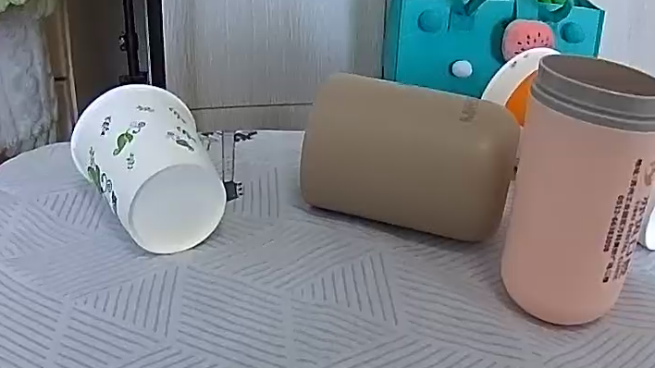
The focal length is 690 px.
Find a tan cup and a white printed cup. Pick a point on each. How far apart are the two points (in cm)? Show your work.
Tan cup: pixel (415, 158), depth ≈ 34.0 cm
White printed cup: pixel (138, 146), depth ≈ 33.8 cm
Difference across the image ≈ 14.0 cm
Depth difference = 34.0 − 33.8 = 0.2 cm
Distance = √(difference across the image² + depth difference²) = √(14.0² + 0.2²) = 14.0 cm
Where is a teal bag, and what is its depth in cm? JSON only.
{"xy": [447, 17], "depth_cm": 84.0}
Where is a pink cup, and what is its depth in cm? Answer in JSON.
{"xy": [596, 129], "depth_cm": 24.9}
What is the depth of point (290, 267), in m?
0.34
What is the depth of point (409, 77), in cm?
90.2
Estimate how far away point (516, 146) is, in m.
0.34
